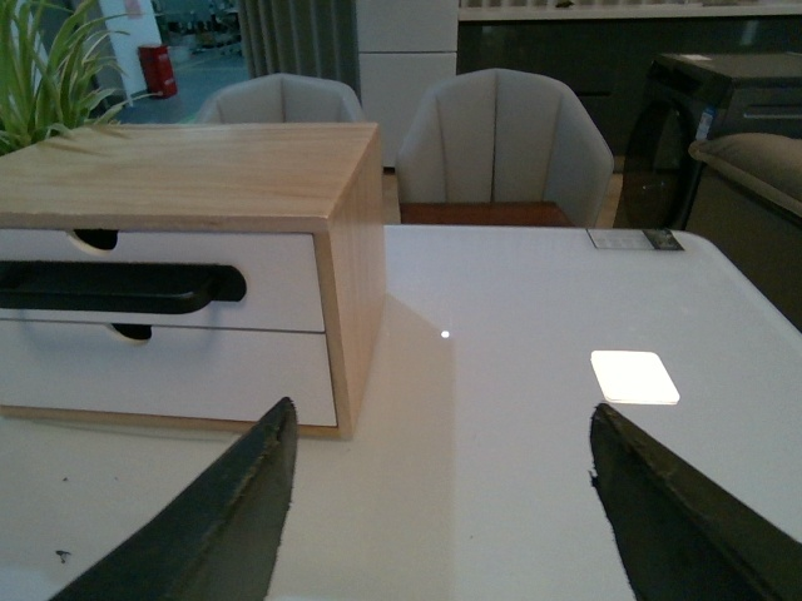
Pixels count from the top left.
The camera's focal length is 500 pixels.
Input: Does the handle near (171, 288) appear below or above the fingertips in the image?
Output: Above.
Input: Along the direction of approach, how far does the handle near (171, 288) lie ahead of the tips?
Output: 233 mm.
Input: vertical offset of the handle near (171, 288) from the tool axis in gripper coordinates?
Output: 95 mm down.
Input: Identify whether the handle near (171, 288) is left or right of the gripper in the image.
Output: Left.
